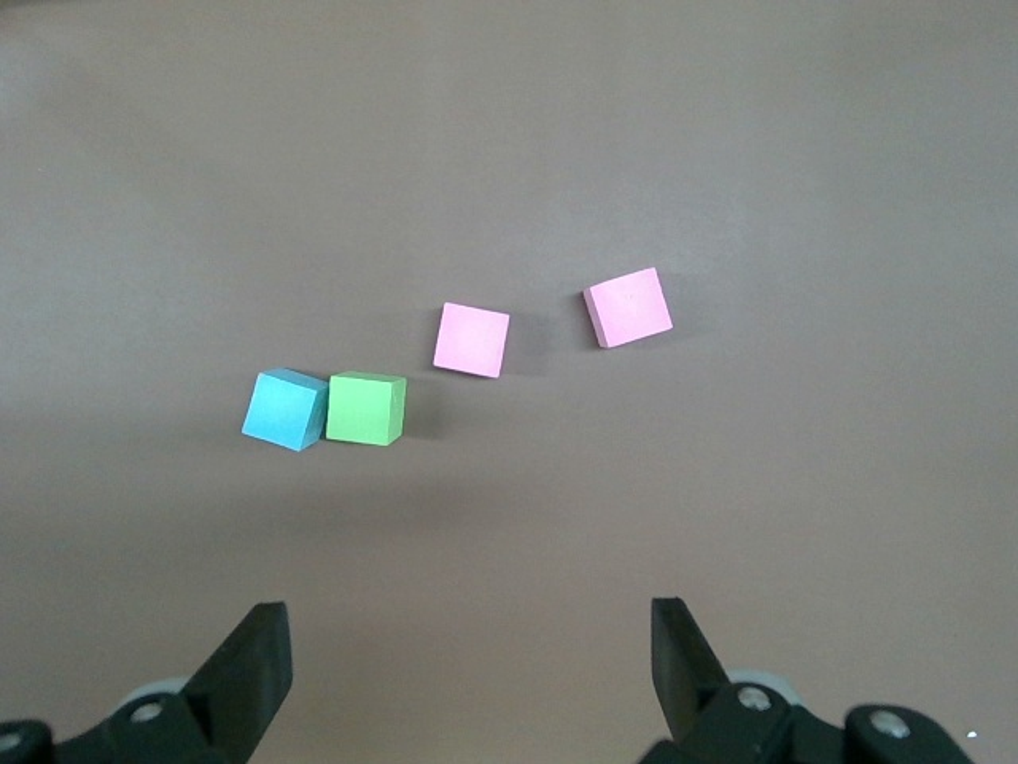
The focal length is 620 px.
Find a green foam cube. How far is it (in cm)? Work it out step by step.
Pixel: (366, 401)
Opposite edges: (363, 443), (369, 374)
Apparent span = sqrt((369 - 363)^2 + (443 - 374)^2) = 69 px
Physical span: about 6.5 cm
Distance from the camera = focal length * physical span / apparent span = 620 * 6.5 / 69 = 58.4 cm
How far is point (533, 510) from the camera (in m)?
0.643
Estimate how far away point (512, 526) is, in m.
0.645
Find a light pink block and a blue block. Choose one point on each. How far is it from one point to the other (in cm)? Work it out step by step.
Light pink block: pixel (627, 306), depth: about 56.5 cm
Blue block: pixel (288, 406), depth: about 57.7 cm
Difference across the image: about 32.9 cm
Depth difference = 57.7 - 56.5 = 1.2 cm
Straight-line distance = sqrt(difference across the image^2 + depth difference^2) = sqrt(32.9^2 + 1.2^2) = 32.9 cm
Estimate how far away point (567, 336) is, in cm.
62.7
